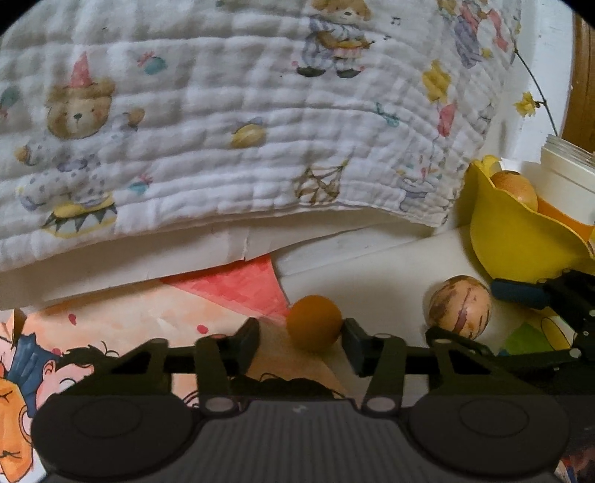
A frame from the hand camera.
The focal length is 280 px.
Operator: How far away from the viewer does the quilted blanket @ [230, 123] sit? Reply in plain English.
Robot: The quilted blanket @ [230, 123] lies at roughly 10.9 centimetres from the camera.
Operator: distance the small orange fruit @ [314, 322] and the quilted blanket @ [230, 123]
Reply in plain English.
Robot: distance from the small orange fruit @ [314, 322] to the quilted blanket @ [230, 123] is roughly 11.2 centimetres
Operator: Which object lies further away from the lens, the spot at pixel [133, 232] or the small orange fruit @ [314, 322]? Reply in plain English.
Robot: Between the spot at pixel [133, 232] and the small orange fruit @ [314, 322], the greater distance from the camera belongs to the small orange fruit @ [314, 322].
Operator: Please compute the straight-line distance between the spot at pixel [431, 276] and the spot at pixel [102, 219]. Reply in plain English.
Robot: A string stretched from the spot at pixel [431, 276] to the spot at pixel [102, 219] would measure 24.9 centimetres.
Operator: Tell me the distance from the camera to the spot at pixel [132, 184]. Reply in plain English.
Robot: The picture puts the spot at pixel [132, 184] at a depth of 10.0 centimetres.
